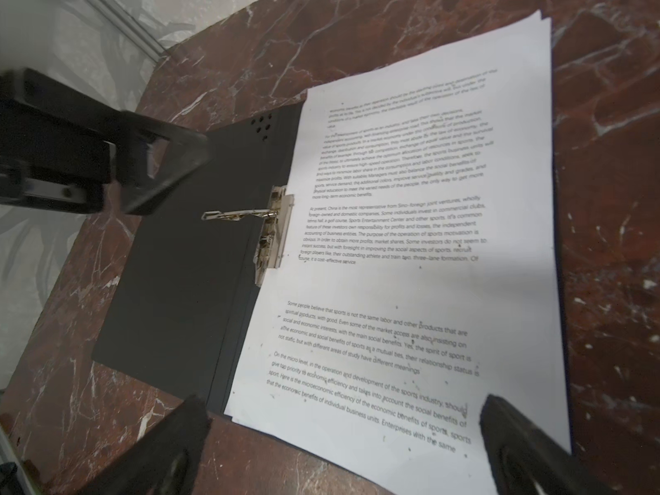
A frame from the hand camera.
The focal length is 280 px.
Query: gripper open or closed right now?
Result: The gripper is open, with its two fingers well apart.
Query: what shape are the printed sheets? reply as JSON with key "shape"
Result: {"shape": "rectangular"}
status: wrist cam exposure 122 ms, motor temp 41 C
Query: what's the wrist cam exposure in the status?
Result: The wrist cam exposure is 122 ms.
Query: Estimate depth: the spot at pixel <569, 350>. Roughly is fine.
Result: 14 cm
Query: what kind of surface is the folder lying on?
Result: It's on a reddish-brown, marble-look surface with pale veins.
